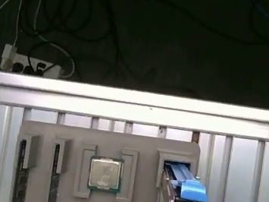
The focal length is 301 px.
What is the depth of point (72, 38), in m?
1.190
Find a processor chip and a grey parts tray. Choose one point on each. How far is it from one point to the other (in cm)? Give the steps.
Processor chip: pixel (105, 174), depth ~ 33.1 cm
Grey parts tray: pixel (57, 141), depth ~ 32.0 cm
Offset in the image plane ~ 6.2 cm
Depth offset = 33.1 - 32.0 = 1.1 cm
Distance = sqrt(offset in the image plane**2 + depth offset**2) = sqrt(6.2**2 + 1.1**2) = 6.3 cm
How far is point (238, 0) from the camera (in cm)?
121.8
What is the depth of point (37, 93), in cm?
35.1
